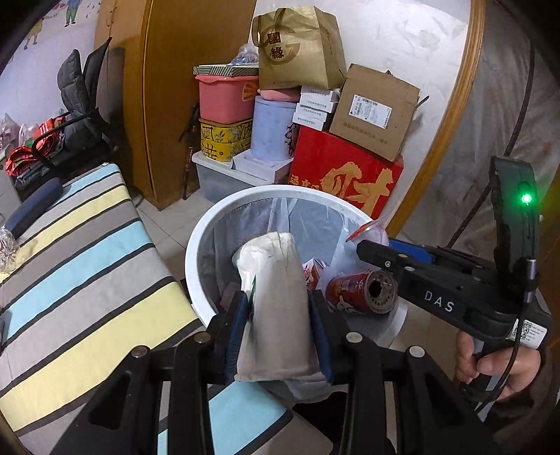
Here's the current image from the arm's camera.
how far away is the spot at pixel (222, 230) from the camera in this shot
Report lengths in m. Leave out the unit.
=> 0.252
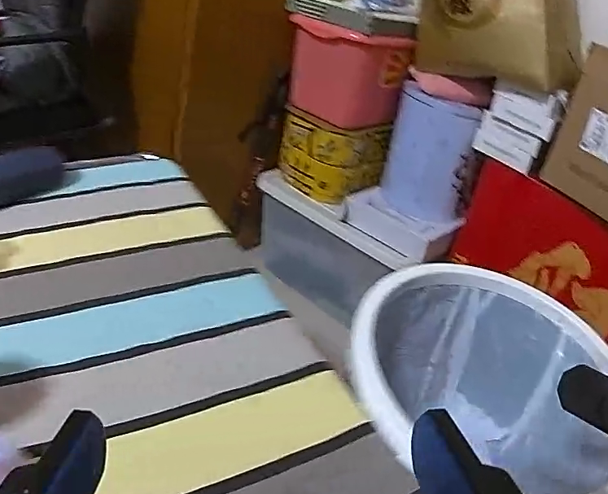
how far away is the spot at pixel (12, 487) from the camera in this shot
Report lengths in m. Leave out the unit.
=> 0.071
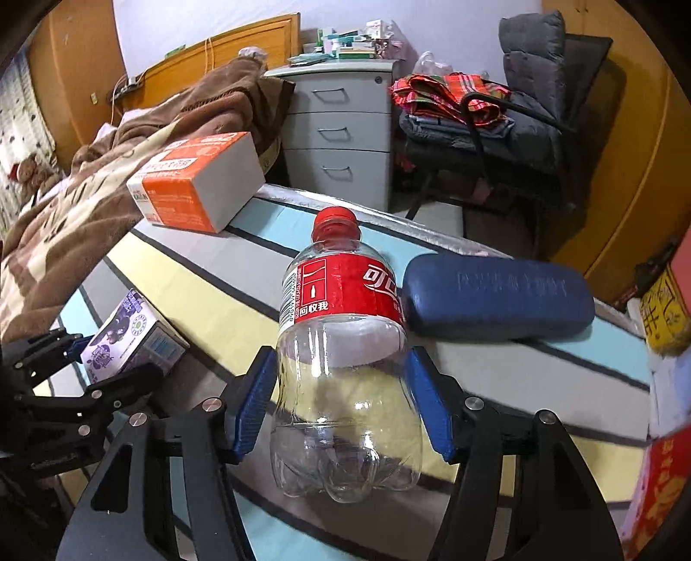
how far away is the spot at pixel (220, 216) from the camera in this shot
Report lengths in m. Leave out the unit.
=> 0.227
